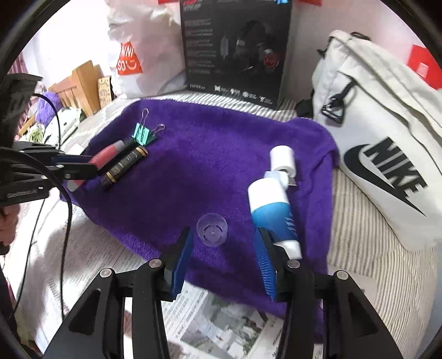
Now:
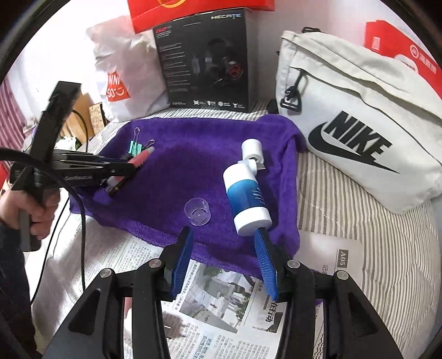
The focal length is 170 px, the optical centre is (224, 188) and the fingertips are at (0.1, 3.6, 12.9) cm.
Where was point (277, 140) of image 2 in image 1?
[311, 152]
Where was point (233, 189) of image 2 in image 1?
[261, 211]
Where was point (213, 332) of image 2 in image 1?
out of view
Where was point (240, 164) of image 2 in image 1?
[272, 179]
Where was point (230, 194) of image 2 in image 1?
[257, 217]
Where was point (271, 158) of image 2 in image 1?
[301, 170]
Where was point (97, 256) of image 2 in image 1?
[86, 261]
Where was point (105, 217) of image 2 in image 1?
[96, 217]
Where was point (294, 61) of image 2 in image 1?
[343, 66]
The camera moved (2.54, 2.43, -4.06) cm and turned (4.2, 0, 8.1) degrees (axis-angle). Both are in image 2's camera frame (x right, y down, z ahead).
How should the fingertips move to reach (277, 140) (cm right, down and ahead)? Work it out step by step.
Match in image 1: (311, 152)
Lens distortion: too large to triangulate
Depth by eye ~ 23.8 cm
Right of the camera ~ 7.8 cm
Down from the camera ~ -7.0 cm
From the fingertips = (right, down, depth) - fingertips = (7.8, -7.0, 23.8) - (0.1, 3.6, 12.9) = (7.7, -10.6, 10.9) cm
Between the fingers? no
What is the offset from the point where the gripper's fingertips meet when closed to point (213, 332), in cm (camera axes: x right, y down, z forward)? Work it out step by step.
Match in image 1: out of view, so can't triangulate
Depth by eye ~ 11.8 cm
Right of the camera ~ -1.1 cm
Down from the camera ~ 13.7 cm
From the fingertips = (right, down, depth) - fingertips = (-1.1, 13.7, 11.8) - (0.1, 3.6, 12.9) = (-1.2, 10.1, -1.1) cm
Between the fingers? no
